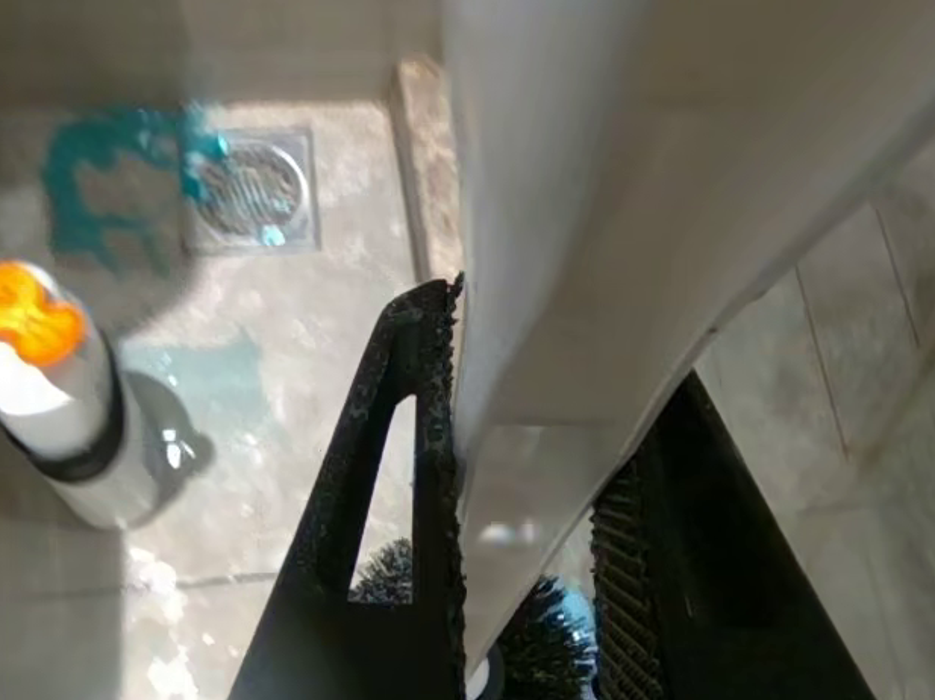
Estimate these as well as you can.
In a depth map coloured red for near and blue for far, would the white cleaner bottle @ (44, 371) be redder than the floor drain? yes
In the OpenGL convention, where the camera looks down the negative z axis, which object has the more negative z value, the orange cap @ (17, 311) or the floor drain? the floor drain
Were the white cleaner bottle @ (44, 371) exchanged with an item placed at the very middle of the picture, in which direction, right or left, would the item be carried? left
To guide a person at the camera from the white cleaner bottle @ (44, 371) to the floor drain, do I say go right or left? right
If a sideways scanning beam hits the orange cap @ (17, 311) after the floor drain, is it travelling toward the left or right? left
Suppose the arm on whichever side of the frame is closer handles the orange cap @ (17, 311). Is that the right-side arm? no
